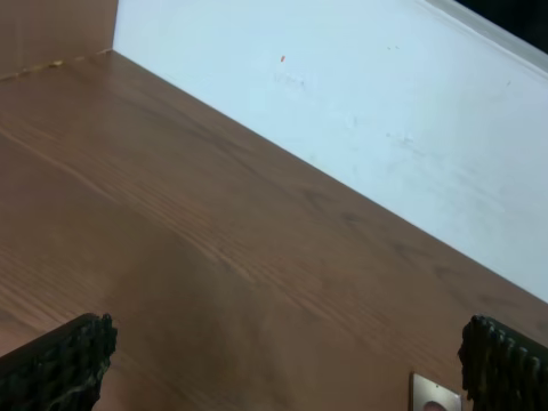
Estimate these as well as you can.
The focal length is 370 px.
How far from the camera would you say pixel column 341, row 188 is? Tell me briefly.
About 765 millimetres from the camera.
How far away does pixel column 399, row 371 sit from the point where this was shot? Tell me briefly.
503 millimetres, roughly.
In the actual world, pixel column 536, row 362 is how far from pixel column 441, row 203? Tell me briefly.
About 717 millimetres apart.
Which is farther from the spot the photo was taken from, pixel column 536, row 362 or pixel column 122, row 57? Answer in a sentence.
The more distant is pixel column 122, row 57.
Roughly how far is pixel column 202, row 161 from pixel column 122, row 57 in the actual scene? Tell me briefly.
Roughly 340 millimetres.
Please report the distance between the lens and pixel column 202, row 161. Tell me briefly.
660 millimetres or so.
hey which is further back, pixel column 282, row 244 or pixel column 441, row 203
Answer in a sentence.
I think pixel column 441, row 203.
